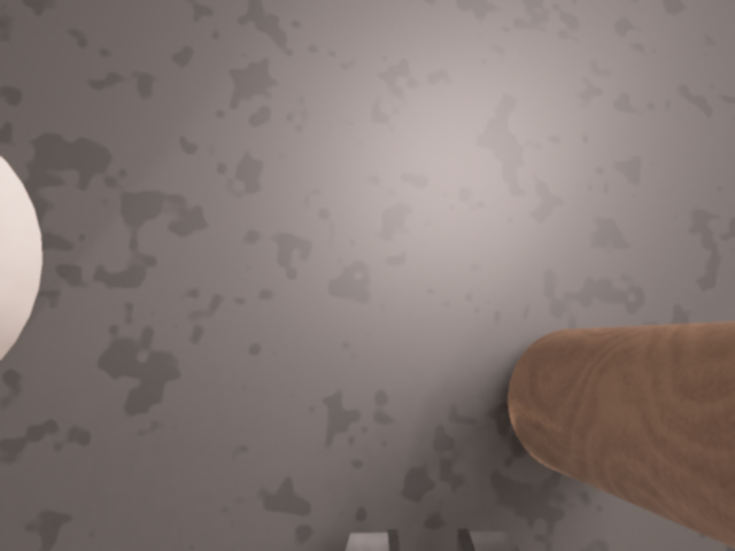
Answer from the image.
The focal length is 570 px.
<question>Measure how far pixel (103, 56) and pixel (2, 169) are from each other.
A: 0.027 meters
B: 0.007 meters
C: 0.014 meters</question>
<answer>A</answer>
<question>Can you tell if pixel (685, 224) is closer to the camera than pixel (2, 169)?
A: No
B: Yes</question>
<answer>A</answer>
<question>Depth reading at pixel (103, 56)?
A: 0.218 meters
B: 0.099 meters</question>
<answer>B</answer>
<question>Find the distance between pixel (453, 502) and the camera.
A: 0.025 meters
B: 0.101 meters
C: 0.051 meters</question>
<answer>B</answer>
